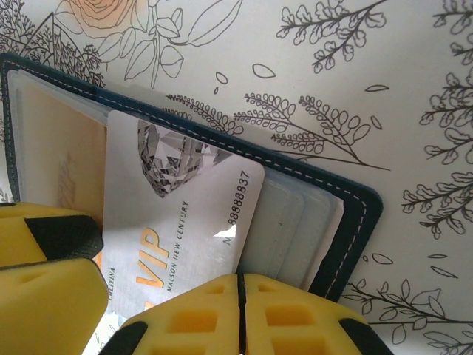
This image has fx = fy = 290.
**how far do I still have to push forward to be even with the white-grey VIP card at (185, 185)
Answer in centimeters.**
0.9

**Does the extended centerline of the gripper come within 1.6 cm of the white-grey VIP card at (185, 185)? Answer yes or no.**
No.

